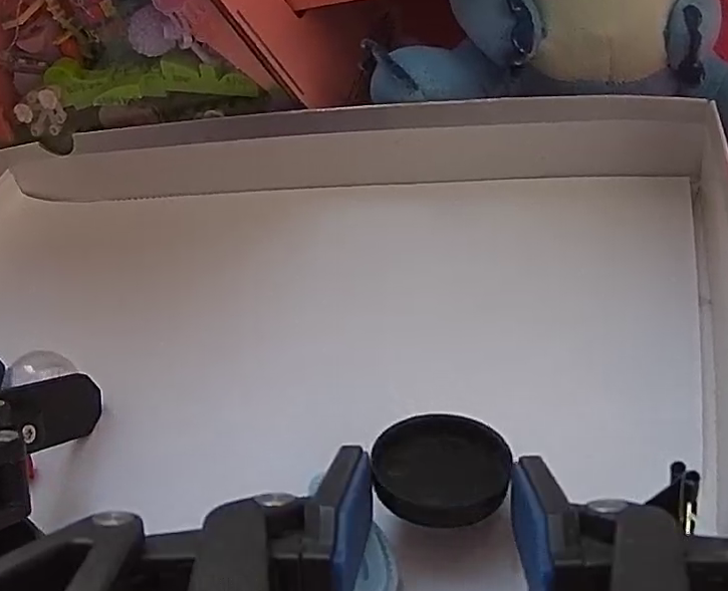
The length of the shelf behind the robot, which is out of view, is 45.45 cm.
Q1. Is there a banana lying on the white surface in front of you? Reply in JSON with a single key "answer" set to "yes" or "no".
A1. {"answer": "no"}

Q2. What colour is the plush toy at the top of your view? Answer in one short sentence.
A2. The plush toy is blue with a cream-coloured belly.

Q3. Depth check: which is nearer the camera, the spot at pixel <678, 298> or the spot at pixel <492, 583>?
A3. the spot at pixel <492, 583>

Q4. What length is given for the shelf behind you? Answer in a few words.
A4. 45.45 cm

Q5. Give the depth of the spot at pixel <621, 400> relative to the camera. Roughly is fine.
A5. 18 centimeters

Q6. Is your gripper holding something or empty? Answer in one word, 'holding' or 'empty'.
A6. Holding

